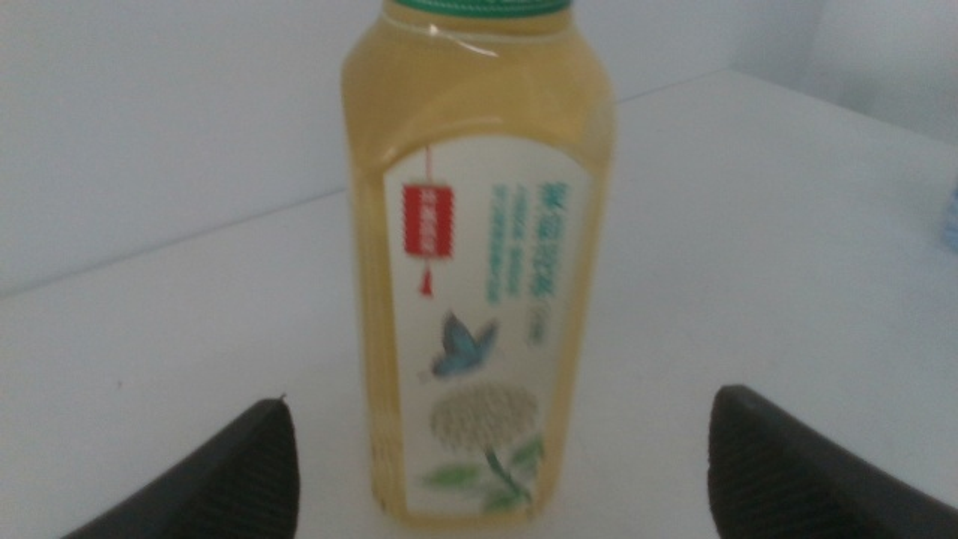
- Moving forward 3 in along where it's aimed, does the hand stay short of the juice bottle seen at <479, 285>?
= no
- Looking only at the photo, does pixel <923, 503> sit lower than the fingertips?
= yes
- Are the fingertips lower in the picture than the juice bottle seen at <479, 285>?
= yes
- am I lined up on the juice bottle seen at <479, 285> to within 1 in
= yes
